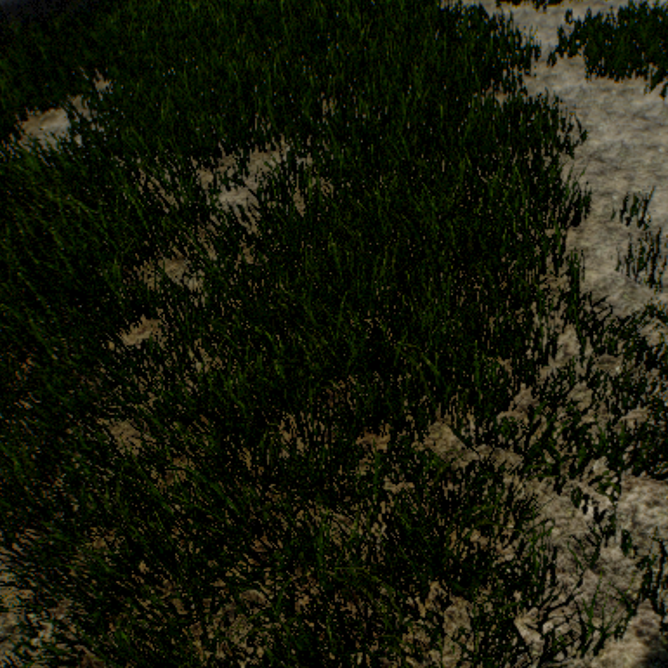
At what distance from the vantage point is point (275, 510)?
3.48m

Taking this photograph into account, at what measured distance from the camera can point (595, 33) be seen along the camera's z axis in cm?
783

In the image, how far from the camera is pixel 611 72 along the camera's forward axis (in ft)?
23.2

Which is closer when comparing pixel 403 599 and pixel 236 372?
pixel 403 599

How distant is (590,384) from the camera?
12.5 ft

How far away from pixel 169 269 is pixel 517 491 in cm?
408

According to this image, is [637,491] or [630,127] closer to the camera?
[637,491]

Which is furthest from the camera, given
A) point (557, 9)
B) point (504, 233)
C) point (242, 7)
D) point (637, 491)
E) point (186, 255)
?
point (242, 7)

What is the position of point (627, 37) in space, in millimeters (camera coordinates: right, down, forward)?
(3877, -3811, 7680)

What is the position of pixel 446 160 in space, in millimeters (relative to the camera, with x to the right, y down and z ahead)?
(1200, -1751, 6039)

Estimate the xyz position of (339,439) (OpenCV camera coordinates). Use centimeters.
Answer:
(4, 71, 354)

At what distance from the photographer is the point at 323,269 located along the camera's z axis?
4773mm

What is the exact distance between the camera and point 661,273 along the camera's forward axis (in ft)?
13.7

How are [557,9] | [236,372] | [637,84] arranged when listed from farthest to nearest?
[557,9] → [637,84] → [236,372]

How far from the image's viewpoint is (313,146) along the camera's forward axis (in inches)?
261

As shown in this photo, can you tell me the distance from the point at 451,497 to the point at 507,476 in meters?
0.47

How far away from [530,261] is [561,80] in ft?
12.7

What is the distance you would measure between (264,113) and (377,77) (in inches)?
62.0

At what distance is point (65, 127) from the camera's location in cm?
885

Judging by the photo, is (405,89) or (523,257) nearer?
(523,257)

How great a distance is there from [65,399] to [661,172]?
5818 mm

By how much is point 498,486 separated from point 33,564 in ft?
10.1

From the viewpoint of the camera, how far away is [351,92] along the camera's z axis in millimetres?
7808
